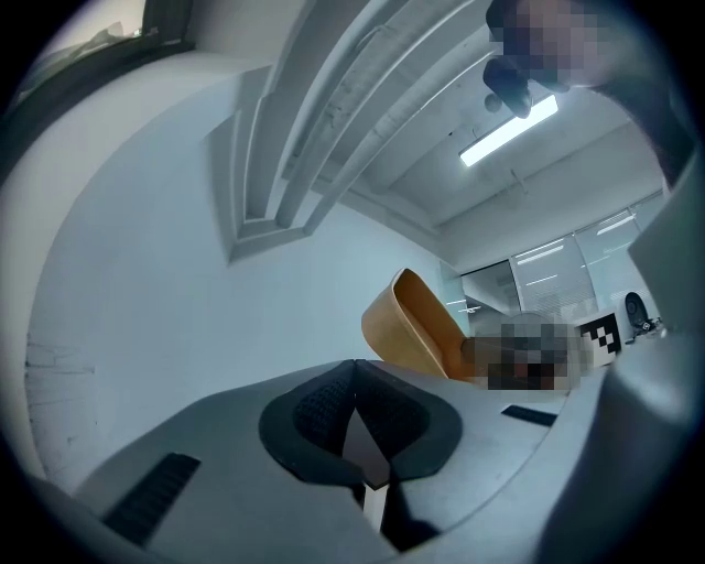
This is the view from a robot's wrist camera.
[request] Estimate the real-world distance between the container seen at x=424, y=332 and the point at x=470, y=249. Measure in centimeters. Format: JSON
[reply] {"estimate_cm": 347.2}
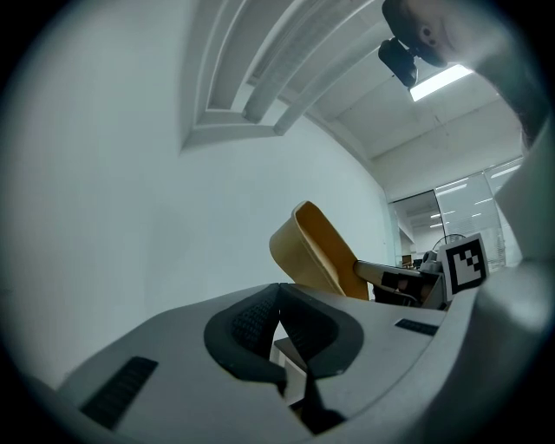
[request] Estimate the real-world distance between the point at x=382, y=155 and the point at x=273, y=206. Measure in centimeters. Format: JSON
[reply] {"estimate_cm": 355.5}
